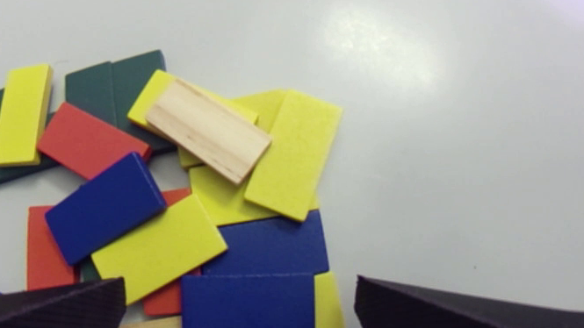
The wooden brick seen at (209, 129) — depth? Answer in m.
0.127 m
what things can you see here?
coloured flat bricks, a pale surface, dark gripper fingers
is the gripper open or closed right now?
the gripper is open, with its fingers wide apart.
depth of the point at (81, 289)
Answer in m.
0.079 m
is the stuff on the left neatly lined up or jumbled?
jumbled, with pieces overlapping
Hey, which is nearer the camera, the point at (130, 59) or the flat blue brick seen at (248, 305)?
the flat blue brick seen at (248, 305)
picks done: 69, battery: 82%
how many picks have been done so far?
69 picks have been done so far.
